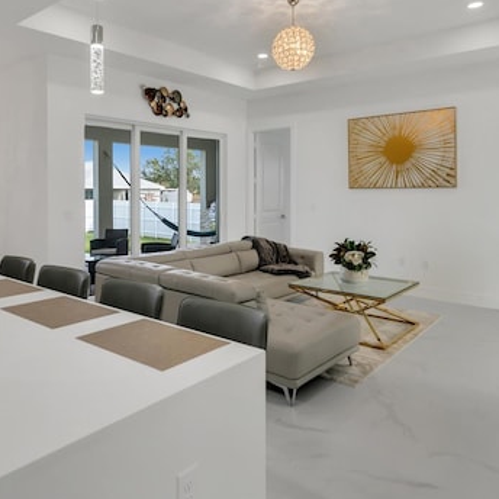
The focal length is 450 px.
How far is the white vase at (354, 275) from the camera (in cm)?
435.5
